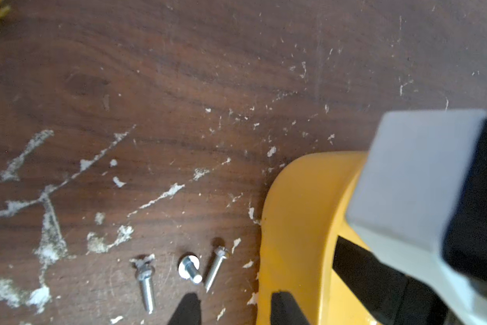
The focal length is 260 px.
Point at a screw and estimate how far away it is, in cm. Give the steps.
Location: (220, 252)
Endpoints: (208, 291), (223, 246)
Span in pixels = sqrt((223 - 208)^2 + (291 - 246)^2) = 47 px
Real span: about 2.7 cm
Depth = focal length * real span / span in pixels = 260 * 2.7 / 47 = 14.9 cm
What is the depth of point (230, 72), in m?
0.15
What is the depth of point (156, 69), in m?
0.13
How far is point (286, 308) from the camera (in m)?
0.08
